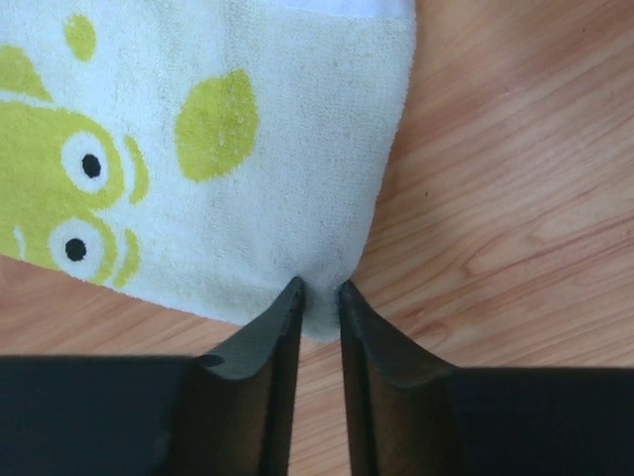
The yellow-green towel located at (247, 197) is at a depth of 13.6 cm.
The image puts the spot at (503, 288) at a depth of 13.8 cm.
Out of the spot at (526, 97) and the spot at (418, 247), closest to the camera is the spot at (526, 97).
The estimated depth of the spot at (238, 141) from the camera is 13.1 cm.
The estimated distance from the spot at (279, 219) to the yellow-green towel located at (247, 197) is 1.4 cm.
The spot at (548, 54) sits 11.5 cm from the camera.
The range from the camera to the spot at (279, 219) is 13.5 cm.
The range from the camera to the spot at (428, 138) is 13.0 cm.
